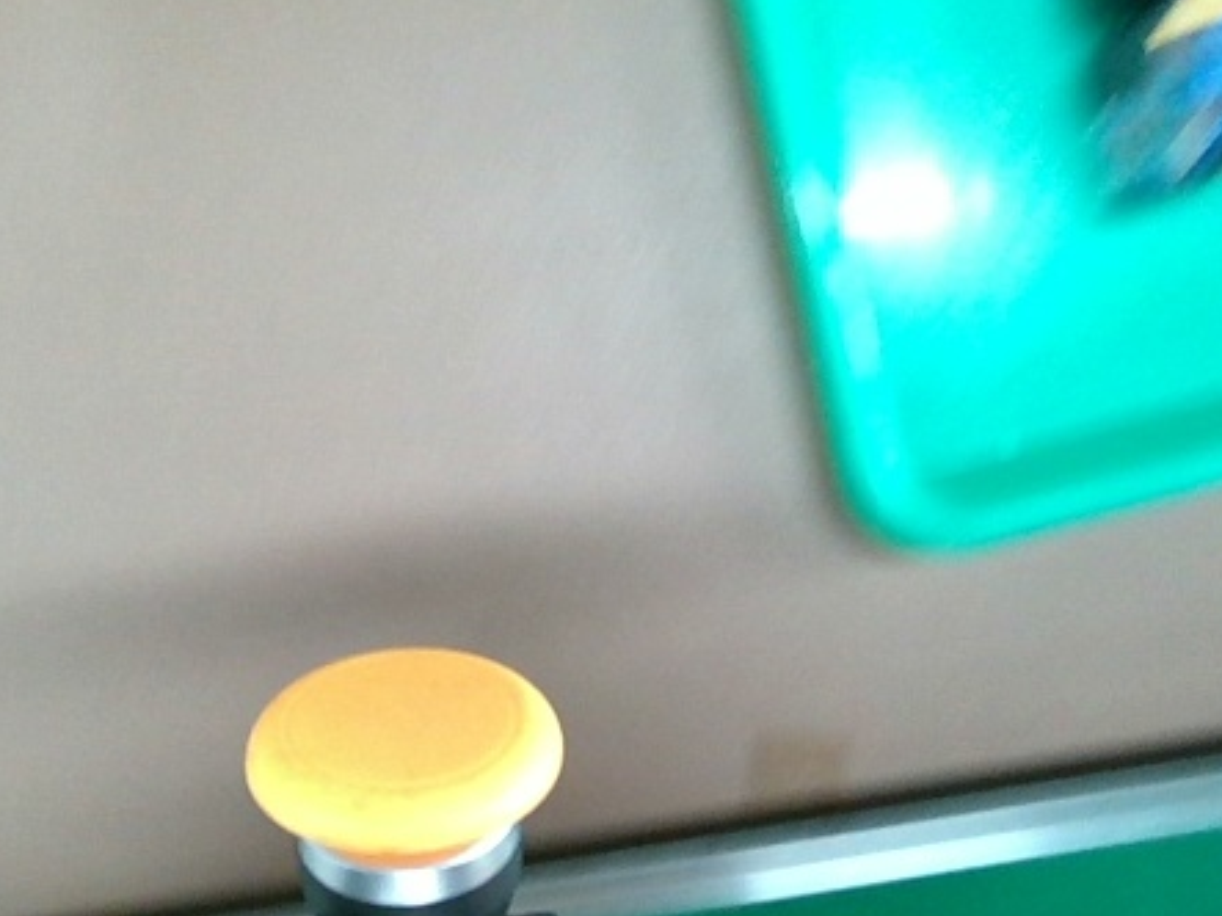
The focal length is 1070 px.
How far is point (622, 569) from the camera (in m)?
0.31
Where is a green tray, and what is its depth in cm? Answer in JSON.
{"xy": [1044, 357], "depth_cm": 29.3}
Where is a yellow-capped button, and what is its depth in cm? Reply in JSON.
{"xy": [395, 757], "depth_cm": 12.9}
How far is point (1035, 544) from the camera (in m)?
0.30
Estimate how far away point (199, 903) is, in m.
0.34
